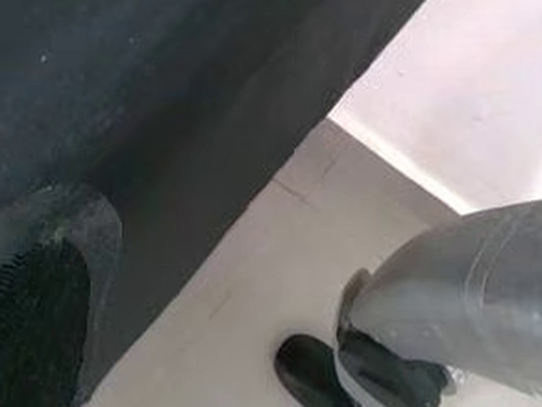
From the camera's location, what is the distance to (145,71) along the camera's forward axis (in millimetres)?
197

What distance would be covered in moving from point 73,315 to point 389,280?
17.92 inches

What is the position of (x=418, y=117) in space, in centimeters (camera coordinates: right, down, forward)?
(17.4, -10.1, 86.0)

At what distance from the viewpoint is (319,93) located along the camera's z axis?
29.2cm

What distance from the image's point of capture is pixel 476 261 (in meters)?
0.43

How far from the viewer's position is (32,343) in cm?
7.8

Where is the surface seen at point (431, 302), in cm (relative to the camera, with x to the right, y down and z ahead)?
(10.1, 6.0, 46.9)

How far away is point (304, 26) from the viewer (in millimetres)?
247

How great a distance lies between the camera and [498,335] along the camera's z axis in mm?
410

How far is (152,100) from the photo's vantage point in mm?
200

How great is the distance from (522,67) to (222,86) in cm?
54.9

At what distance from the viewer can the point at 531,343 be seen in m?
0.38

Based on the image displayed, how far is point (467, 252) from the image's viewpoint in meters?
0.44

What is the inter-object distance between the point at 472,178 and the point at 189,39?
2.396ft

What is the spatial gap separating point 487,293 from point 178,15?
27.7 cm

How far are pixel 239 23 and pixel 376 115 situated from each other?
0.71 m

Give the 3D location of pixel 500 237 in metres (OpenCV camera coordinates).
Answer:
(0.130, 0.019, 0.420)
